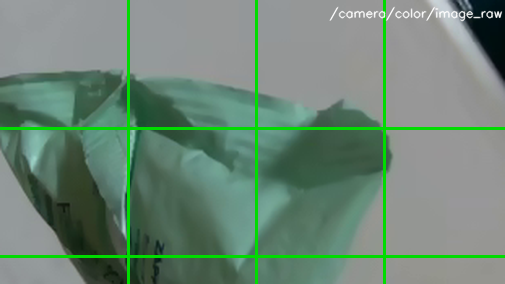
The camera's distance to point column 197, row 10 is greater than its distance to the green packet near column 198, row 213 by 16.1 cm.
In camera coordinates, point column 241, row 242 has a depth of 7.3 cm.
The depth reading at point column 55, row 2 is 23.0 cm.
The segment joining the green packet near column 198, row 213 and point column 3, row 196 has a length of 19.3 cm.
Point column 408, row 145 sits 25.1 cm from the camera.
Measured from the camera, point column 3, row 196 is 23.5 cm away.
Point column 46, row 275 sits 23.9 cm from the camera.
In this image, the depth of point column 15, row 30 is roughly 23.0 cm.
